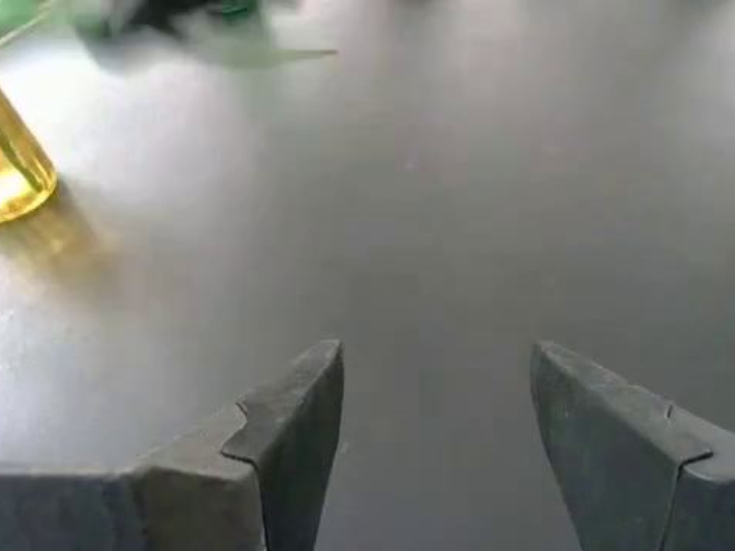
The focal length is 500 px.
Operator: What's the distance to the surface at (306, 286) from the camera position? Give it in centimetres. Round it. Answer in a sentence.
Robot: The distance from the camera to the surface at (306, 286) is 27 centimetres.
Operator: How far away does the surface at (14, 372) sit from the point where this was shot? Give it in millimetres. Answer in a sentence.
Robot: Seen from the camera, the surface at (14, 372) lies at a depth of 246 millimetres.
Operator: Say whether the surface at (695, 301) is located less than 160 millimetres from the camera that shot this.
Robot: Nope.
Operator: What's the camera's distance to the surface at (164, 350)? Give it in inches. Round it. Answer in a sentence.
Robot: The surface at (164, 350) lies at roughly 10 inches from the camera.
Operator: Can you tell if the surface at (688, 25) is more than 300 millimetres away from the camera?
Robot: Yep.
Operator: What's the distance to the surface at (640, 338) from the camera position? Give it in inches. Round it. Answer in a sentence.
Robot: The distance from the camera to the surface at (640, 338) is 9 inches.
